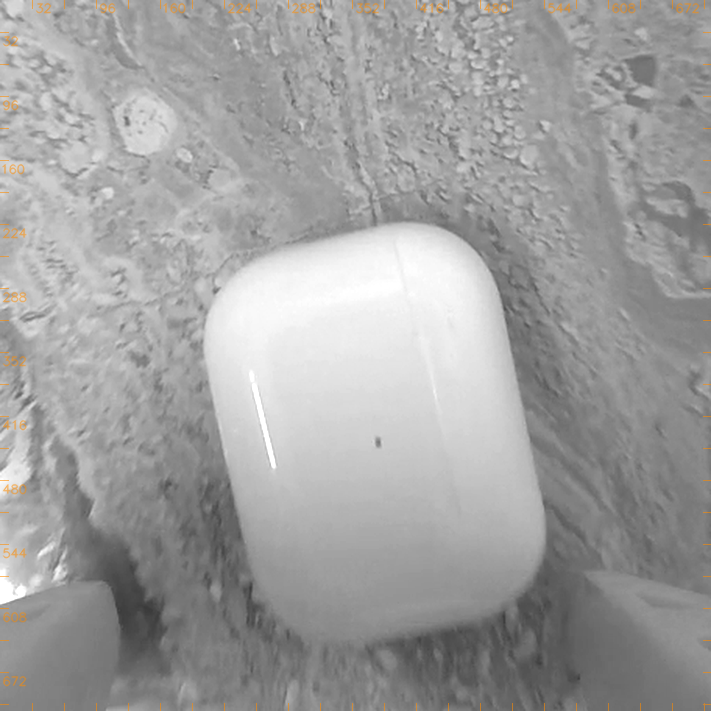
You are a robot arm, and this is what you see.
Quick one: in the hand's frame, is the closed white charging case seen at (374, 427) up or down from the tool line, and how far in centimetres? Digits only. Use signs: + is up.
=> 3.0
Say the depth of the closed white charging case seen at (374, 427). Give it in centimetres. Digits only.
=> 8.3
